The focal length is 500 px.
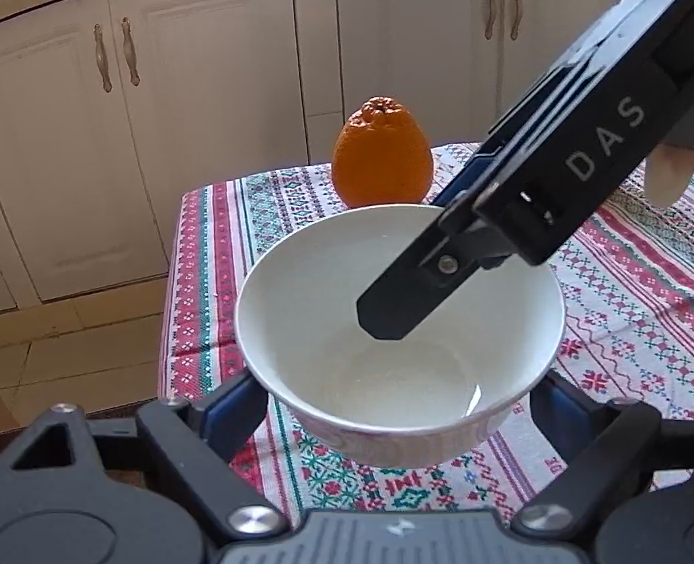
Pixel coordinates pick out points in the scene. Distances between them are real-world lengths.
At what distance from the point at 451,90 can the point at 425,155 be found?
78.1 centimetres

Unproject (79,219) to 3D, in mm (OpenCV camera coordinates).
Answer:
(-619, -134, 1020)

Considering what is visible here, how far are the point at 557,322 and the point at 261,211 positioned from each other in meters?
0.319

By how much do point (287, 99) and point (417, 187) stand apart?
71.1 cm

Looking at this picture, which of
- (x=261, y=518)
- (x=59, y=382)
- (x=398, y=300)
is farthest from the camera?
(x=59, y=382)

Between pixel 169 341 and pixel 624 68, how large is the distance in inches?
11.23

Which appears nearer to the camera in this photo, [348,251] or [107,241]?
[348,251]

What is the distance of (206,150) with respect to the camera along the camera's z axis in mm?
1012

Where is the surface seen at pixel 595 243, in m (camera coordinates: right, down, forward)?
(0.189, -0.029, 0.345)

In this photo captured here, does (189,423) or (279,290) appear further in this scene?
(279,290)

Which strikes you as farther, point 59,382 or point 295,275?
point 59,382

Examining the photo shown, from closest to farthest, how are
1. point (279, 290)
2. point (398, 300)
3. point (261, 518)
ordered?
point (261, 518)
point (398, 300)
point (279, 290)

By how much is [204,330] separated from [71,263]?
38.10 inches

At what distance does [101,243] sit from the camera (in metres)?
1.067

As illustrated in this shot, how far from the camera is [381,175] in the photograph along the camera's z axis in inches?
14.29

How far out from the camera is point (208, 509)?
0.065 m

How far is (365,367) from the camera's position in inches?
7.22

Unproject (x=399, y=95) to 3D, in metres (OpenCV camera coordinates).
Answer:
(0.111, -0.411, 1.040)

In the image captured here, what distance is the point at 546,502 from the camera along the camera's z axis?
6.1cm

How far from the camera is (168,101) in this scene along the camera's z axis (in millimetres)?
929

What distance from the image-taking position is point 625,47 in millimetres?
81

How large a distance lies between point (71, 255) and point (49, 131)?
0.306m

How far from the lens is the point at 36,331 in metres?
1.141
